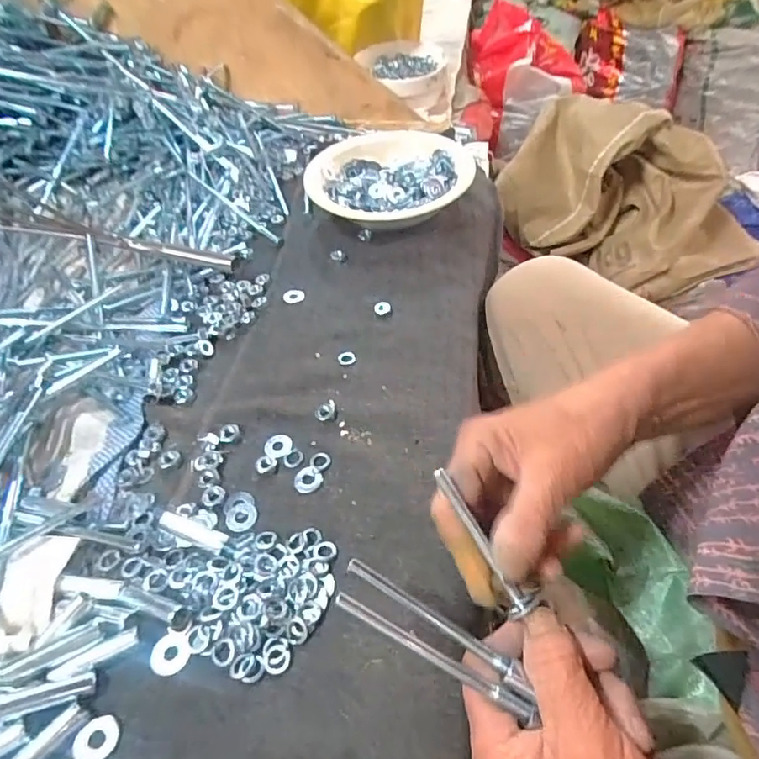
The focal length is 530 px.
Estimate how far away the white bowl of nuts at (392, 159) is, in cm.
55.8
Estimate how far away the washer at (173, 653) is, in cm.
27.6
